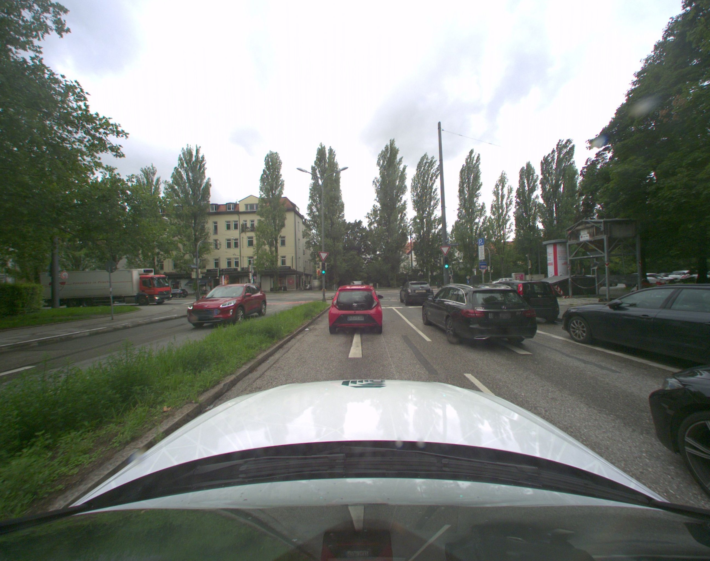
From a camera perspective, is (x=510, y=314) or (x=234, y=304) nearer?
(x=510, y=314)

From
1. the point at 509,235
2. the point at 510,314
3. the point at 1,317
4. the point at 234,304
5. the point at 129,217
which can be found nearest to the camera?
the point at 510,314

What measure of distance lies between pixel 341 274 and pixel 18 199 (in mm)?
55640

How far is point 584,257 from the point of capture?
14.9 meters

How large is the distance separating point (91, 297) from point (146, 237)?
19016 mm

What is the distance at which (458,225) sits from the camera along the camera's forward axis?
5780 centimetres

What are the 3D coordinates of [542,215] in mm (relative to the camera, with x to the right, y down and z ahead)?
(41825, -14280, 60749)

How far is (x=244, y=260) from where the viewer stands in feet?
190

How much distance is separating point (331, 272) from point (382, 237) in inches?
566

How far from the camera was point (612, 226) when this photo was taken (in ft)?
44.6

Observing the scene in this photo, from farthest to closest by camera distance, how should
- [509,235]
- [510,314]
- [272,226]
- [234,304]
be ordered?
[509,235] > [272,226] > [234,304] > [510,314]

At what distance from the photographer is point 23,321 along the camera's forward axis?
39.5 feet

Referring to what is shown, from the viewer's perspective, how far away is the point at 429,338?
695 centimetres

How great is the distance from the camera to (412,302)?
16.1 meters

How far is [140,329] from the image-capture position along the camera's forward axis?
1043 centimetres

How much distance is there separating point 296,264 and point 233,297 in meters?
50.0

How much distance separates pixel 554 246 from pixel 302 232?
5427cm

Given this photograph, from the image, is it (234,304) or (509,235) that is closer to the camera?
(234,304)

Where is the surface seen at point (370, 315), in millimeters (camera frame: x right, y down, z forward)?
(294, 1035, 7575)

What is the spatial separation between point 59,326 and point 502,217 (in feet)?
211

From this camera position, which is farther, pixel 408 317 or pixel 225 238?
pixel 225 238

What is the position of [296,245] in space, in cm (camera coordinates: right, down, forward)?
(-1439, -738, 6024)

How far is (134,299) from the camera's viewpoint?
26.3m
